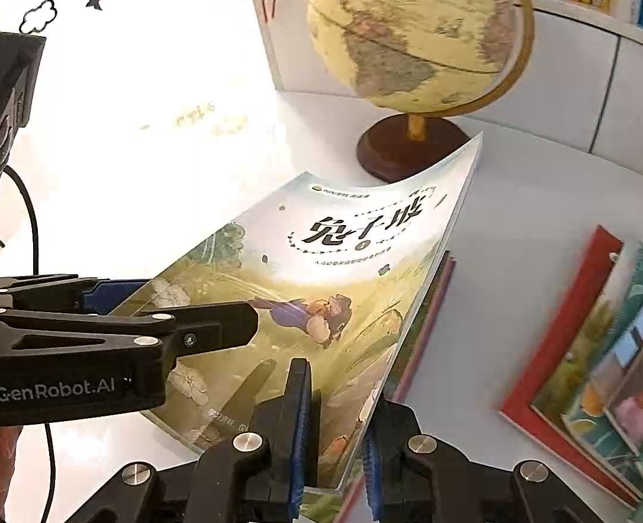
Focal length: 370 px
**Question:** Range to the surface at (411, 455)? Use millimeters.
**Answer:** Around 73 millimetres

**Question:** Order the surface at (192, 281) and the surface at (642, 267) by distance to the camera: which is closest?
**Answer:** The surface at (192, 281)

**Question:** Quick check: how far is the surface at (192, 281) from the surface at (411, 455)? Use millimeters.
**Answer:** Around 157 millimetres

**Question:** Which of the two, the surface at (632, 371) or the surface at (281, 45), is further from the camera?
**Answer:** The surface at (281, 45)

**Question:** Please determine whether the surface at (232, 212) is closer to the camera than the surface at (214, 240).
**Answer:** No

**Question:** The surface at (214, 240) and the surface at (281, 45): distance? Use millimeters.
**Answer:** Around 425 millimetres

